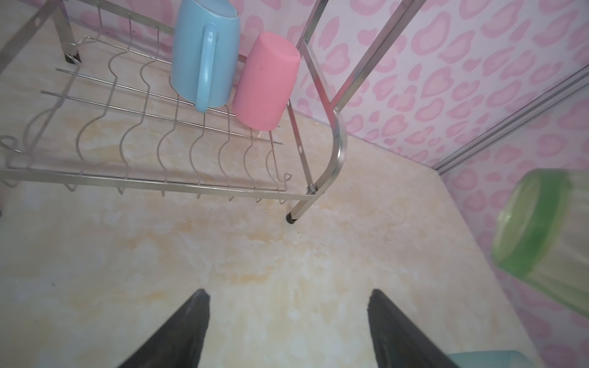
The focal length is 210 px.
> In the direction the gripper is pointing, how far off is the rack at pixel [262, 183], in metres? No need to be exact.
Around 0.24 m.
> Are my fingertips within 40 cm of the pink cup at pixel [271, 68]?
Yes.
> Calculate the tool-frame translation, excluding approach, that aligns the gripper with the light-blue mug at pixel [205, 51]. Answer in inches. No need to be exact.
Left 3 in, up 4 in.
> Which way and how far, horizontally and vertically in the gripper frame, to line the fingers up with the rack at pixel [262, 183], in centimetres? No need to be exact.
Left 4 cm, down 6 cm.
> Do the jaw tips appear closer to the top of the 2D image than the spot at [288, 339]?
Yes.
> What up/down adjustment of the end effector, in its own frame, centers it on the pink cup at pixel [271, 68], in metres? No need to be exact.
Up 0.09 m.
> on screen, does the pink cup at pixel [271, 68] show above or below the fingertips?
Above.
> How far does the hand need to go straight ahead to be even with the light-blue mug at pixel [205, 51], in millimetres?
Around 203 mm.
